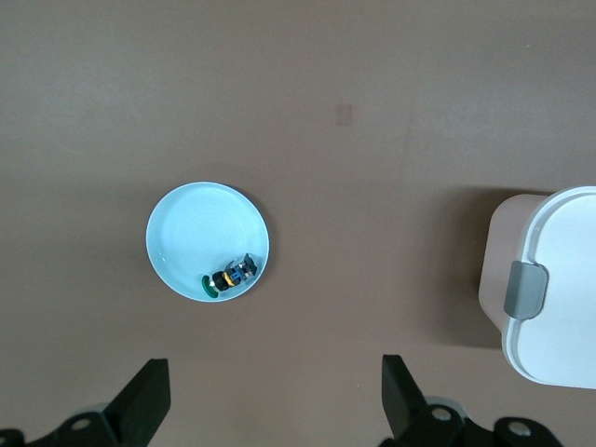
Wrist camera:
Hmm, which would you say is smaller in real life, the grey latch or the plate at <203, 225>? The grey latch.
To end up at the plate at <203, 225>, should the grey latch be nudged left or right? Left.
